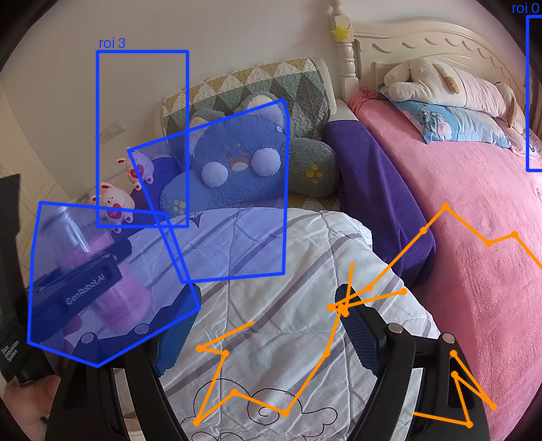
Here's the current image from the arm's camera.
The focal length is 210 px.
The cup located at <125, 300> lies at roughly 0.15 metres from the camera.
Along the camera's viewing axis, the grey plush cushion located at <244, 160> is 0.65 metres out.
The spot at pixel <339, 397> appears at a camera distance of 0.12 metres.
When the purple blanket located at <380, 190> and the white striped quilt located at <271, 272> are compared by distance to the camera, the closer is the white striped quilt.
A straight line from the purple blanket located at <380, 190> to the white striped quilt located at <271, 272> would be 0.34 metres long.
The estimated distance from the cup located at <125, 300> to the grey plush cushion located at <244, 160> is 0.58 metres.
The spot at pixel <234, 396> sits 0.14 metres from the camera.
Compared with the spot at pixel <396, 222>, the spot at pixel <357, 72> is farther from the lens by 0.30 metres.
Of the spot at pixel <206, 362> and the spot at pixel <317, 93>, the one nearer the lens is the spot at pixel <206, 362>.
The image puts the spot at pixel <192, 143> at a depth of 0.68 metres.
